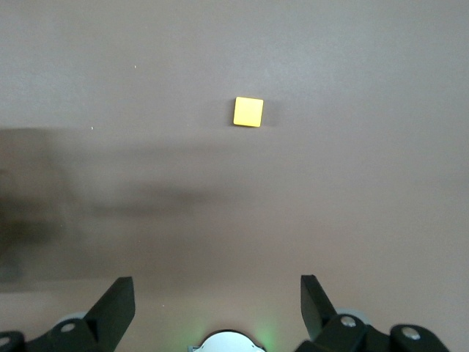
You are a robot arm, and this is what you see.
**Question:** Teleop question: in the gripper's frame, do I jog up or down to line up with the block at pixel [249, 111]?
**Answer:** Up

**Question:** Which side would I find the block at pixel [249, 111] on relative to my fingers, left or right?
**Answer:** Right

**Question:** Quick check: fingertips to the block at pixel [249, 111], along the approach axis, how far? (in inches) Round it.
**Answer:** 15 inches

